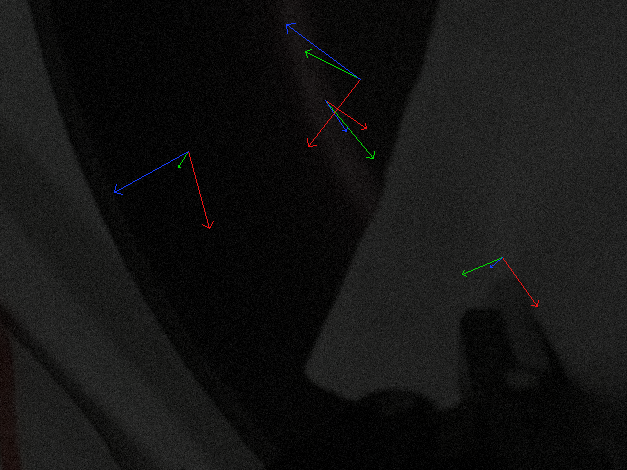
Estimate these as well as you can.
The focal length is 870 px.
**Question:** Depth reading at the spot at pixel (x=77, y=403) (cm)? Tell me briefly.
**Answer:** I'd estimate 39.3 cm.

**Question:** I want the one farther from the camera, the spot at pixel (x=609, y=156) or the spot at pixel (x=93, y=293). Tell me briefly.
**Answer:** Looks like the spot at pixel (x=93, y=293).

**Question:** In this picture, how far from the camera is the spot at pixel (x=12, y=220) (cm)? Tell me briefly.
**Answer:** It's about 35.1 cm away.

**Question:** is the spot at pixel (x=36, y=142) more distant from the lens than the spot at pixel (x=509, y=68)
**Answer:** yes

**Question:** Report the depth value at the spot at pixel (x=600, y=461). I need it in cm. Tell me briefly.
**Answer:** That's 9.7 cm.

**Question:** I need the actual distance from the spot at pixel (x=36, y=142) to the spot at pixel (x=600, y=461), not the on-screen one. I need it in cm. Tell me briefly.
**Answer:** Looks like 29.9 cm.

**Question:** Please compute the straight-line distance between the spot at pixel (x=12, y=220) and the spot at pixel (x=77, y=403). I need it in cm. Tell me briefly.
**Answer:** My estimate is 9.0 cm.

